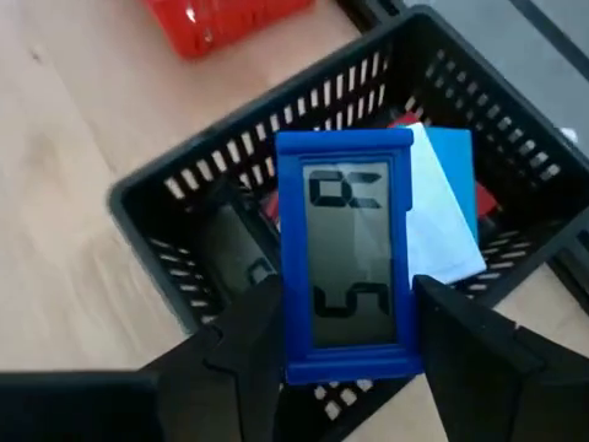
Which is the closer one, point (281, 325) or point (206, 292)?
point (281, 325)

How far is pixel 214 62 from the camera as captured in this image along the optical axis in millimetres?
221

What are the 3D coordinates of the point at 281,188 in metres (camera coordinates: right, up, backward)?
(-0.003, 0.008, -0.099)

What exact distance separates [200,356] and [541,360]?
2.11 inches

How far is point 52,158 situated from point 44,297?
0.228 feet

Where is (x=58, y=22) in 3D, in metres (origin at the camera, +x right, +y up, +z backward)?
(-0.134, 0.112, -0.229)

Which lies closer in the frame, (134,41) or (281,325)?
(281,325)

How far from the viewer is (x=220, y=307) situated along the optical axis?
146 millimetres

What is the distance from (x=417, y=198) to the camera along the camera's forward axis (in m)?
0.14

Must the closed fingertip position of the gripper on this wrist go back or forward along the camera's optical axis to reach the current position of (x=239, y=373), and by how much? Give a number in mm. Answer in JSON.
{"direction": "back", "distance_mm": 48}

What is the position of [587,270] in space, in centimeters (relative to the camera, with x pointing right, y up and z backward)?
(13.0, -2.2, -17.0)

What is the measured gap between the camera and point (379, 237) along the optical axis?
9.8 centimetres

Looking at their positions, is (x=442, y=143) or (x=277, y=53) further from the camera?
(x=277, y=53)

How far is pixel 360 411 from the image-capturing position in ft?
0.39

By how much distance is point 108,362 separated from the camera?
0.17 m

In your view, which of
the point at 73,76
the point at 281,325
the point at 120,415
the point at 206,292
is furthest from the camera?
the point at 73,76

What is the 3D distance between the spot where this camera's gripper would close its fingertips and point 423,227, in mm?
49

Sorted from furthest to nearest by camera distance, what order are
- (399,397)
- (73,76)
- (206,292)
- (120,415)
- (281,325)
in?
(73,76) → (399,397) → (206,292) → (281,325) → (120,415)

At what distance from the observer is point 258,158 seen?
0.17m

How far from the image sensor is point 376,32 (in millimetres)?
163

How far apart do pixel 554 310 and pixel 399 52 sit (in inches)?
5.44

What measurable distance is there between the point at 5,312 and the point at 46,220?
0.04 m

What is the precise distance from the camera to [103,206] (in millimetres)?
195

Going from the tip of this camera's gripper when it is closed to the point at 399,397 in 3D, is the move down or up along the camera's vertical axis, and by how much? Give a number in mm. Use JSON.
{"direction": "down", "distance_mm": 56}

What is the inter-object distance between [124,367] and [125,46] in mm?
170

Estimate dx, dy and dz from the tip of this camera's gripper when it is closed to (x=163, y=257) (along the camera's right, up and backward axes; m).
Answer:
(-0.060, 0.007, -0.031)

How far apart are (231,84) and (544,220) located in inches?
6.54
